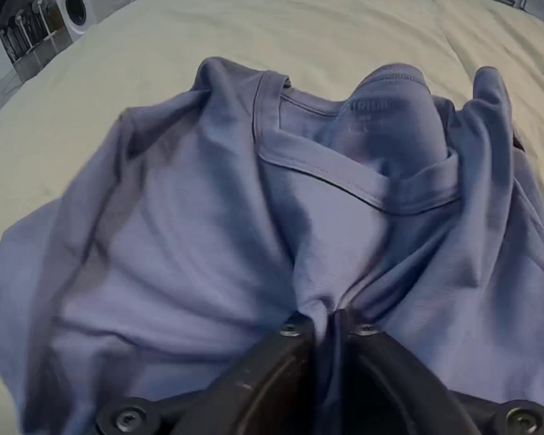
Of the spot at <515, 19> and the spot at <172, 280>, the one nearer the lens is the spot at <172, 280>.
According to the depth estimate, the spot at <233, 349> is 11.1 centimeters from the camera.
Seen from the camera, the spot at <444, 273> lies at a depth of 9.3 centimeters.
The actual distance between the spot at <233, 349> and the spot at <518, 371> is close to 14.2 centimeters.
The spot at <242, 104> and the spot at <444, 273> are 14.4 centimeters apart.
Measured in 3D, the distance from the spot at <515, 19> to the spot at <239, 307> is 81.2 centimeters.
